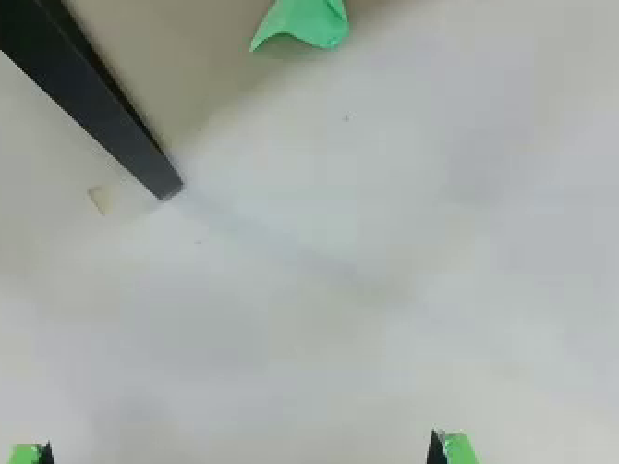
Question: Estimate depth: pixel [584, 67]. (Unit: inches) Roughly is fine. Number only.
Answer: 10

Question: Estimate depth: the green scrap seen at [303, 10]. (Unit: inches) Roughly is fine. Number only.
Answer: 10

Question: Estimate depth: pixel [47, 246]. (Unit: inches) Roughly is fine. Number only.
Answer: 10

Question: Estimate depth: pixel [0, 394]. (Unit: inches) Roughly is fine. Number only.
Answer: 9

